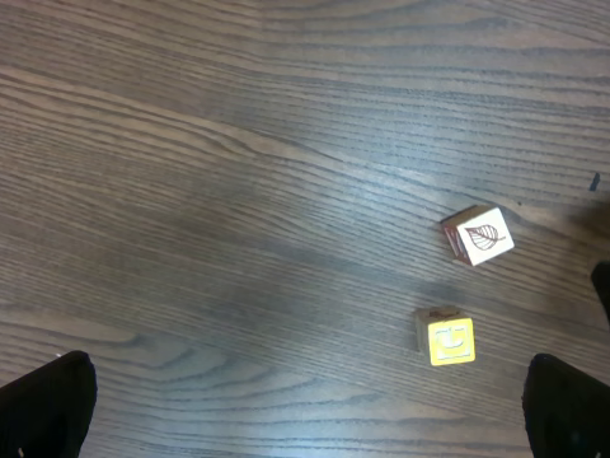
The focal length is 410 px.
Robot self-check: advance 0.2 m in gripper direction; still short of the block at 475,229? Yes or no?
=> no
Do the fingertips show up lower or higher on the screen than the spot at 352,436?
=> higher
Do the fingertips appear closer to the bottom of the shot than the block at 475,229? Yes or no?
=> yes
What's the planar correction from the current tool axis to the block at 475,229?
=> right by 0.111 m / down by 0.045 m
